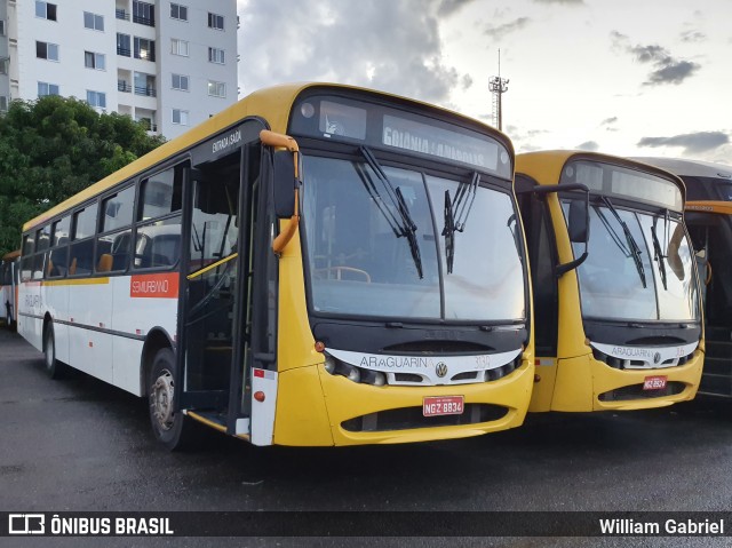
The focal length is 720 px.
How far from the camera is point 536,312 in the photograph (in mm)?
6895

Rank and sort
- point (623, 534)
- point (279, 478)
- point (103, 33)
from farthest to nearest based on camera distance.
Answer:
point (103, 33) → point (279, 478) → point (623, 534)

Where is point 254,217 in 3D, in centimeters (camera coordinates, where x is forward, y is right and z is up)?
(546, -85, 43)

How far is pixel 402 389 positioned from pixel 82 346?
631 cm

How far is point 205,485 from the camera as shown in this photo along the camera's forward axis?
18.6 feet

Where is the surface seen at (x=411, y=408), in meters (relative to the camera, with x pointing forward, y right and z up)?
(5.15, 0.32, -0.97)

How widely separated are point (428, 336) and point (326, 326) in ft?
2.65

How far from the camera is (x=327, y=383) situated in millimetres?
4805

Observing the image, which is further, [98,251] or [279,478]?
[98,251]

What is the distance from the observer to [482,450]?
23.0 feet

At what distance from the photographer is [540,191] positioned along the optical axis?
7.00m

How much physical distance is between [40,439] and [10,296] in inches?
804

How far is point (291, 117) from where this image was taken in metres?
5.11

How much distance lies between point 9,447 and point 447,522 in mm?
4514

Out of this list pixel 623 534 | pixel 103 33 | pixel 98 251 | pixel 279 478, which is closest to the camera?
pixel 623 534

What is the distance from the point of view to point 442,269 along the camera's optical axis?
217 inches

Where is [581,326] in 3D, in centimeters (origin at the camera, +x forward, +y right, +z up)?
(665, 199, -49)

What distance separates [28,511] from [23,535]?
48 centimetres

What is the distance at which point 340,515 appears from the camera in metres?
4.99

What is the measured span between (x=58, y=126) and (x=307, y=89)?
24.5m

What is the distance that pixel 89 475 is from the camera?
5988 mm

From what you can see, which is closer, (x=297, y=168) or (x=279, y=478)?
(x=297, y=168)
